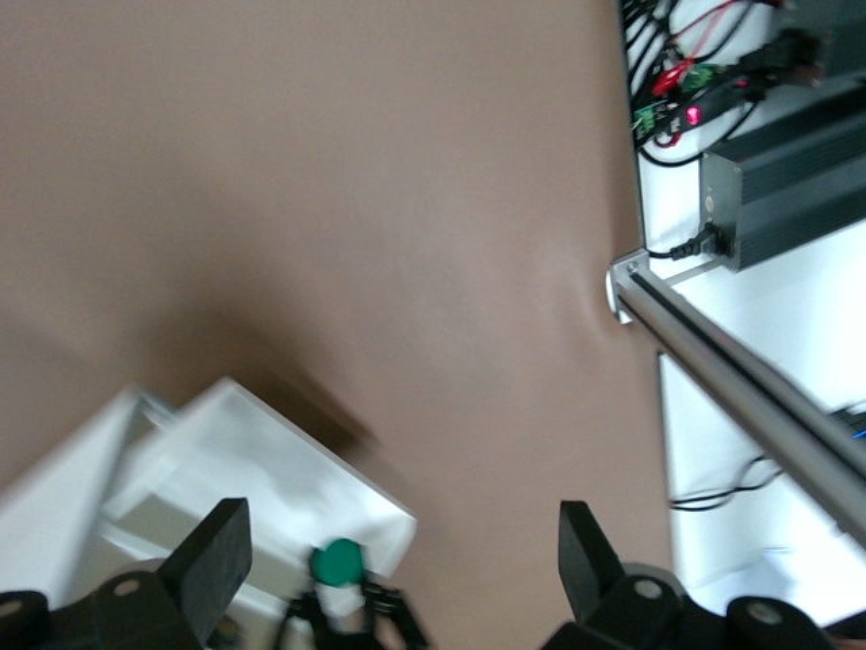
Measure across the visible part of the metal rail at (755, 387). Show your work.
Real size ≈ 4.8 cm
Opposite edges: (729, 416), (775, 367)
Size in pixels = √((775 - 729)² + (416 - 367)²) = 67 px
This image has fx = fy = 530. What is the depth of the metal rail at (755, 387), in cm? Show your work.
Distance from the camera = focal length · real size / size in pixels = 530 · 4.8 / 67 = 38.0 cm
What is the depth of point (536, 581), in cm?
87.3
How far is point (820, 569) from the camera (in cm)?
110.8
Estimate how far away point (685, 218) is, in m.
0.540
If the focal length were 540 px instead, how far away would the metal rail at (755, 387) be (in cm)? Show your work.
Distance from the camera = focal length · real size / size in pixels = 540 · 4.8 / 67 = 38.7 cm
